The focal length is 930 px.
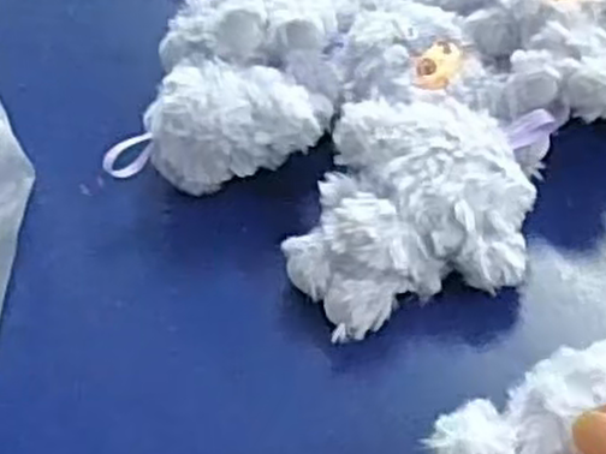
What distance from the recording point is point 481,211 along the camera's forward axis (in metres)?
0.47

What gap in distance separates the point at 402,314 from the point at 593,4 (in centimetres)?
20.5

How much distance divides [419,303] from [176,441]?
0.452 feet

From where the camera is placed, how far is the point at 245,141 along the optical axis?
0.53 m

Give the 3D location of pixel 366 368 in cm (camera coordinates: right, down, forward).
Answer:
(3.2, 7.0, 46.5)

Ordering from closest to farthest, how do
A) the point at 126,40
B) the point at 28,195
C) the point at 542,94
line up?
the point at 542,94 → the point at 28,195 → the point at 126,40

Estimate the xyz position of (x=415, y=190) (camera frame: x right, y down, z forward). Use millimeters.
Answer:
(57, -18, 468)

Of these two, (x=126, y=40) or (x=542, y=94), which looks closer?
(x=542, y=94)

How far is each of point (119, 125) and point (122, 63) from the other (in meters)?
0.06

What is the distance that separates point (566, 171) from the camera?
53.9 cm

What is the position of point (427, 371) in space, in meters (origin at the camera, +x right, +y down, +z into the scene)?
(0.062, 0.072, 0.460)

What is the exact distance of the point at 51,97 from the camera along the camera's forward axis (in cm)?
66.1

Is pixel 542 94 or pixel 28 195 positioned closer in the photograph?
pixel 542 94

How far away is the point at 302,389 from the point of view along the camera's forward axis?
0.46 meters

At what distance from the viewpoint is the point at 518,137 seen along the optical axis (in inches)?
19.98

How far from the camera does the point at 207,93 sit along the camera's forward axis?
1.731 feet

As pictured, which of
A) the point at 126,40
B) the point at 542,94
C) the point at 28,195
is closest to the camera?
the point at 542,94

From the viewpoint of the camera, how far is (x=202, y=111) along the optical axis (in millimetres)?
524

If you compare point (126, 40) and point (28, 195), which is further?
point (126, 40)

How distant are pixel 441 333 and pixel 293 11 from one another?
21.3 centimetres

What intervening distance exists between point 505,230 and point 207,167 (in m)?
0.17

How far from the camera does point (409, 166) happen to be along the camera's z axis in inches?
18.67

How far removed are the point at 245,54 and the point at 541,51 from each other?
170 mm
